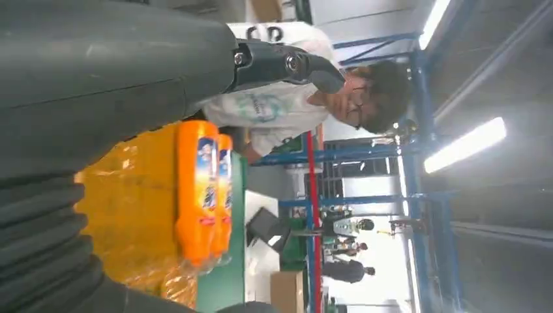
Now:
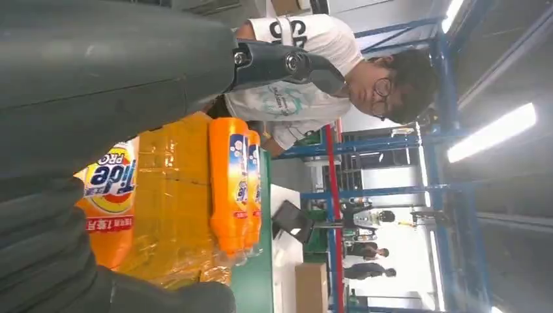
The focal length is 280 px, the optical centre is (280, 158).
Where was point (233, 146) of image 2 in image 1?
[201, 150]
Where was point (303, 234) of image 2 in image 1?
[279, 242]
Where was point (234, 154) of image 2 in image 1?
[202, 158]
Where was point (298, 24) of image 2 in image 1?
[275, 30]
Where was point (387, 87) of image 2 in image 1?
[362, 96]
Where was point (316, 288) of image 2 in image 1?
[291, 297]
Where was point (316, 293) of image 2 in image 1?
[292, 301]
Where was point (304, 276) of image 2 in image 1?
[278, 285]
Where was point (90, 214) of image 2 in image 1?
hidden
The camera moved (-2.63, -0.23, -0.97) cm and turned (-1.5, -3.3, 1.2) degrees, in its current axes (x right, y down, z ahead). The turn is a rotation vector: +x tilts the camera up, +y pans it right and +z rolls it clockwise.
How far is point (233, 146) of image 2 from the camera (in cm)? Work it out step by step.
In image 1: (201, 150)
Lens distortion: small
Corrected for the turn = (201, 150) rotated by (1.5, 3.3, -1.2) degrees = (218, 144)
Parallax in x = 218 - 233 = -15 px
Pixels from centre = 218 - 280 = -62 px
Depth = (focal length × move right - pixels from centre × move ahead) / parallax = (280 × (-2.63) - (-62) × (-0.97)) / (-15) = (-736.4 - 60.14) / (-15) = -796.54 / (-15) = 53.1 cm
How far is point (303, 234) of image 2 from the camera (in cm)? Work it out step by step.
In image 1: (279, 242)
Lens distortion: small
Corrected for the turn = (279, 242) rotated by (1.5, 3.3, -1.2) degrees = (297, 234)
Parallax in x = 297 - 303 = -6 px, too small to triangulate
Depth ≈ 101.3 cm
